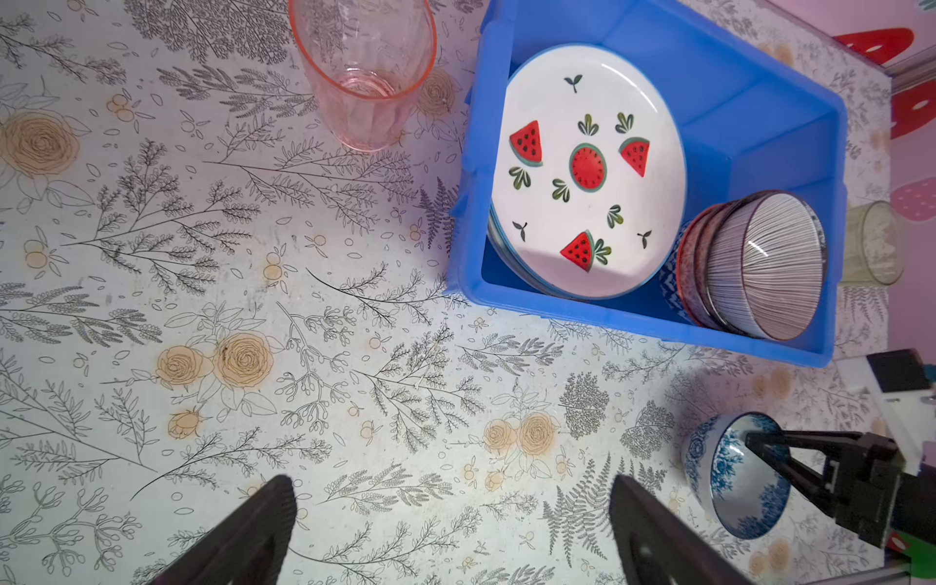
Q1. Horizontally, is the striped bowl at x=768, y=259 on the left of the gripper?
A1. No

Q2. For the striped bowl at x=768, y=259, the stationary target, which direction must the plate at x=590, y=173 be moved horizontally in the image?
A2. right

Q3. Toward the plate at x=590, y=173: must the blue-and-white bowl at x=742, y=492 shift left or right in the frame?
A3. left

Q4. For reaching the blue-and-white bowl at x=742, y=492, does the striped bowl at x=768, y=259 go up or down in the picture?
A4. down

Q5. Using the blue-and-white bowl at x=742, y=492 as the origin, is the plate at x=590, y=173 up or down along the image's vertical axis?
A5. up

